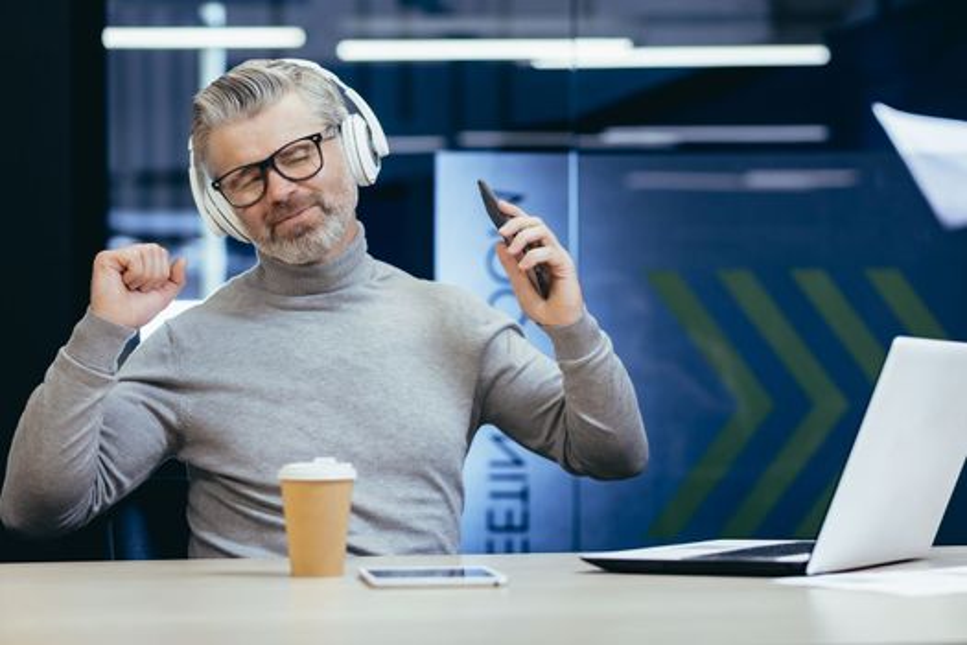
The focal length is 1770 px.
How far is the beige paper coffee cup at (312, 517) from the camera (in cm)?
181.2
